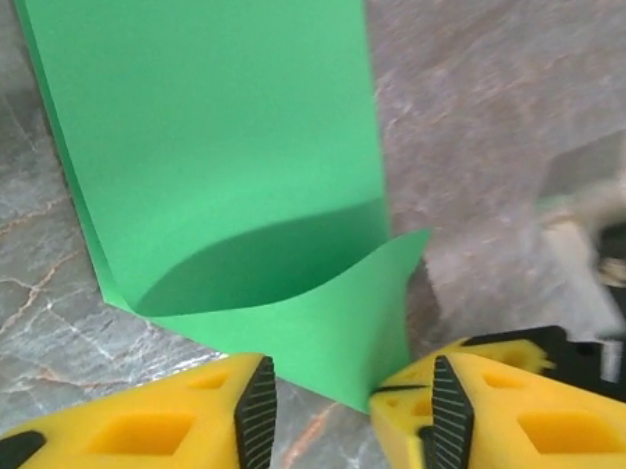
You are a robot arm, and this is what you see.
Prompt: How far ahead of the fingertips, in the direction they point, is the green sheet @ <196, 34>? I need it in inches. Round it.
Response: ~3 in.

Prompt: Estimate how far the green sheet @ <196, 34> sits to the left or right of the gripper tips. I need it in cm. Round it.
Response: Left by 4 cm.

